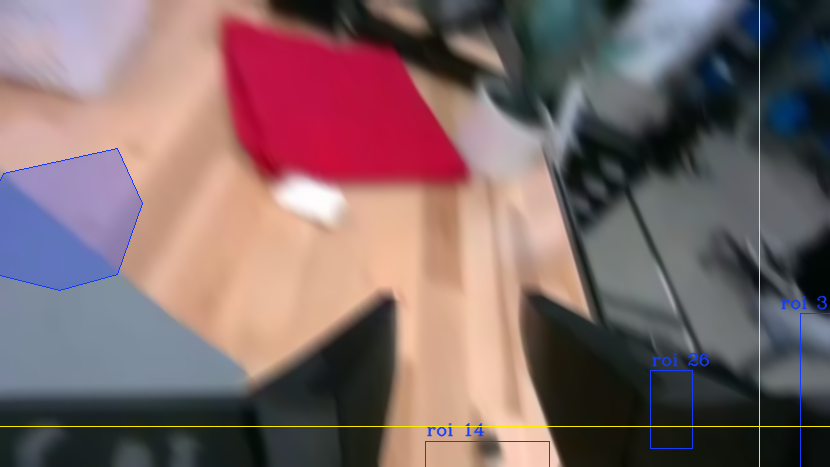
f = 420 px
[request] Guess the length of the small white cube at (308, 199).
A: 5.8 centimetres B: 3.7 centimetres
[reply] A
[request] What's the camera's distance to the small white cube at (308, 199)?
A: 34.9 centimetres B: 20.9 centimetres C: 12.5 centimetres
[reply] A
